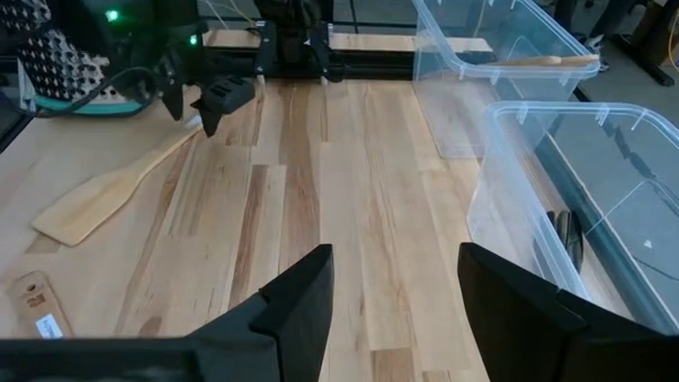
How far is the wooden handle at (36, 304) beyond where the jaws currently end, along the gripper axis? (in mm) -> around 178 millimetres
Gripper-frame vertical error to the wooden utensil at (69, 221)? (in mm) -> down: 111 millimetres
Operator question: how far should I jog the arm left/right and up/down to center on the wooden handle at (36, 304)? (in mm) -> left: 314 millimetres and down: 155 millimetres
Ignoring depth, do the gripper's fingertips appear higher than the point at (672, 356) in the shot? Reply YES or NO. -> YES
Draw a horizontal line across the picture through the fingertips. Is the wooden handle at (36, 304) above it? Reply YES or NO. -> NO
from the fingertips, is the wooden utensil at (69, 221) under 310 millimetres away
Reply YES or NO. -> NO
